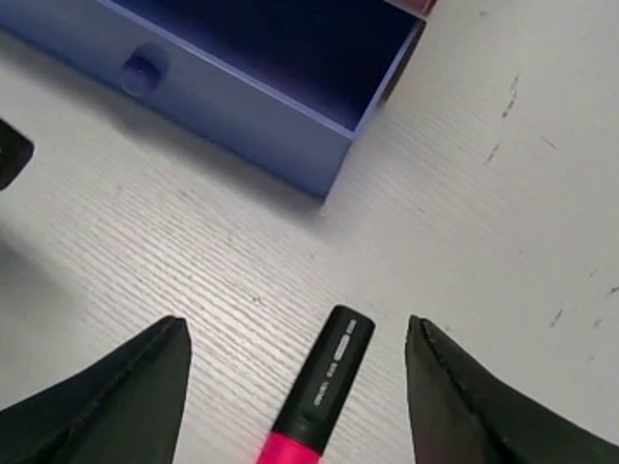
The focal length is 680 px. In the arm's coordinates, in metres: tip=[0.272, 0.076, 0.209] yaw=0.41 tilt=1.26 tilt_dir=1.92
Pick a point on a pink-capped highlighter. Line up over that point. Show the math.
Pink-capped highlighter: pixel (299, 435)
Spot straight below the gripper: (240, 435)
Error right in the picture ≈ 0.027 m
Error up in the picture ≈ -0.001 m
Picture right, in the arm's axes = (cos(yaw), sin(yaw)) = (cos(0.41), sin(0.41)) = (0.917, 0.399)
Picture up, in the arm's axes = (-sin(yaw), cos(yaw)) = (-0.399, 0.917)
Move = error right · picture right + error up · picture up = 0.027 · (0.917, 0.399) + (-0.001) · (-0.399, 0.917) = (0.025, 0.010) m
Target = tip + move = (0.272, 0.076) + (0.025, 0.010) = (0.297, 0.086) m
Length of the move = √(0.025² + 0.010²) = 0.027 m
Already lined up (within 0.02 m)? 0.027 ≥ 0.02, so no
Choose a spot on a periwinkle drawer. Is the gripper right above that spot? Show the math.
Periwinkle drawer: pixel (192, 14)
Spot straight below the gripper: (240, 435)
Error right in the picture ≈ -0.041 m
Error up in the picture ≈ 0.238 m
Picture right, in the arm's axes = (cos(yaw), sin(yaw)) = (cos(0.41), sin(0.41)) = (0.917, 0.399)
Picture up, in the arm's axes = (-sin(yaw), cos(yaw)) = (-0.399, 0.917)
Move = error right · picture right + error up · picture up = -0.041 · (0.917, 0.399) + 0.238 · (-0.399, 0.917) = (-0.133, 0.202) m
Target = tip + move = (0.272, 0.076) + (-0.133, 0.202) = (0.139, 0.278) m
Length of the move = √((-0.133)² + 0.202²) = 0.242 m
Lined up (within 0.02 m)? 0.242 ≥ 0.02, so no
